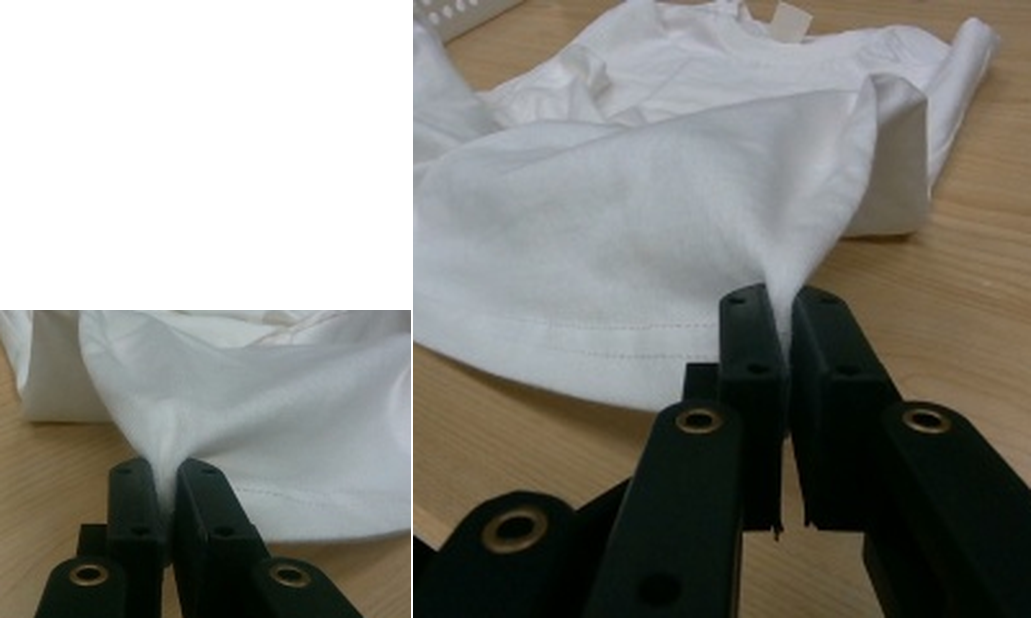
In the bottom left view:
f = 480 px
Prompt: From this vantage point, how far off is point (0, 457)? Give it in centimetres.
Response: Around 21.8 centimetres.

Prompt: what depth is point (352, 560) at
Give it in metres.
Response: 0.224 metres from the camera.

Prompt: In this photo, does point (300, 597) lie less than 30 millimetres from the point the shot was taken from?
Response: No

